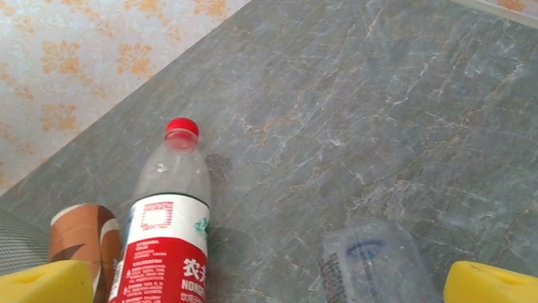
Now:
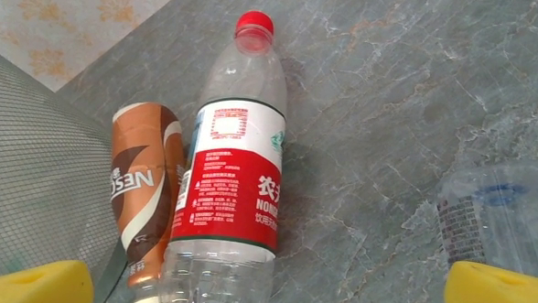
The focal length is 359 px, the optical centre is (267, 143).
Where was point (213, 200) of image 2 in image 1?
[142, 285]
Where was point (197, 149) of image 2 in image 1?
[128, 241]
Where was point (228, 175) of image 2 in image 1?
[155, 261]
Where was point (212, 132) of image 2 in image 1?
[142, 224]
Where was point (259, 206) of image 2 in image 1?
[184, 286]
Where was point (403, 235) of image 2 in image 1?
[311, 297]
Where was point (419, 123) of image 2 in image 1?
[317, 199]
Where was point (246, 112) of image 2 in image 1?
[172, 204]
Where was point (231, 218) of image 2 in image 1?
[158, 300]
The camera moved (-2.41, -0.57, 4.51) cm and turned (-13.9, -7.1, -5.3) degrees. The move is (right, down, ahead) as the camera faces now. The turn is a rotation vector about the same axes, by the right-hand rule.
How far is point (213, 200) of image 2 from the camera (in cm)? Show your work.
In image 1: (142, 285)
Lens distortion: small
Without the rotation = (142, 285) rotated by (13.9, 7.1, 5.3) degrees = (188, 180)
Shift in x = 188 − 213 = -25 px
Pixels from centre = 188 − 267 = -79 px
Depth = (focal length × move right − pixels from centre × move ahead) / shift = (359 × (-2.41) − (-79) × 4.51) / (-25) = (-865.19 − (-356.29)) / (-25) = -508.9 / (-25) = 20.4 cm
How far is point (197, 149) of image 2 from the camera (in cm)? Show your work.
In image 1: (128, 241)
Lens distortion: small
Without the rotation = (128, 241) rotated by (13.9, 7.1, 5.3) degrees = (177, 139)
Shift in x = 177 − 197 = -20 px
Pixels from centre = 177 − 267 = -90 px
Depth = (focal length × move right − pixels from centre × move ahead) / shift = (359 × (-2.41) − (-90) × 4.51) / (-20) = (-865.19 − (-405.9)) / (-20) = -459.29 / (-20) = 23.0 cm
